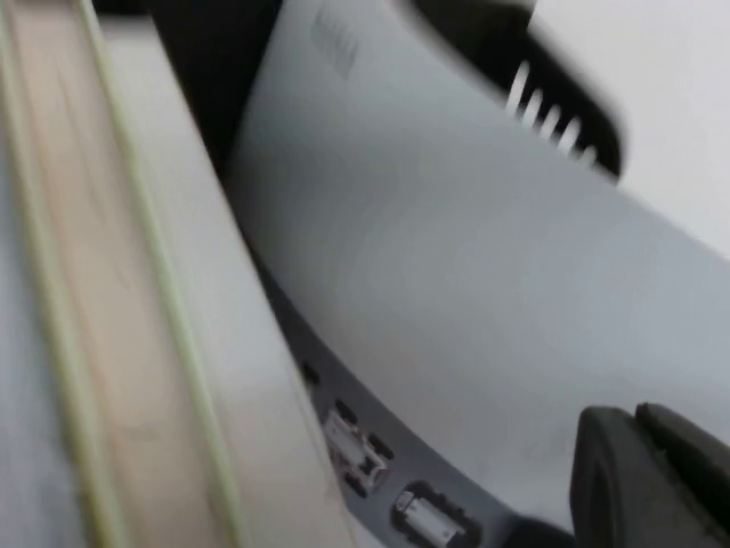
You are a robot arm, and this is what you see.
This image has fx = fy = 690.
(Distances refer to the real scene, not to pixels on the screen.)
Query: If I drew a straight line from the point at <686, 499> to the point at <616, 420>, how long would it be?
Result: around 2.2 centimetres
Query: The point at <616, 420> or the point at <686, 499>, farther from camera?
Result: the point at <616, 420>
Query: I want to know how far the point at <706, 506> is from the point at <632, 441>.
Result: around 1.3 centimetres
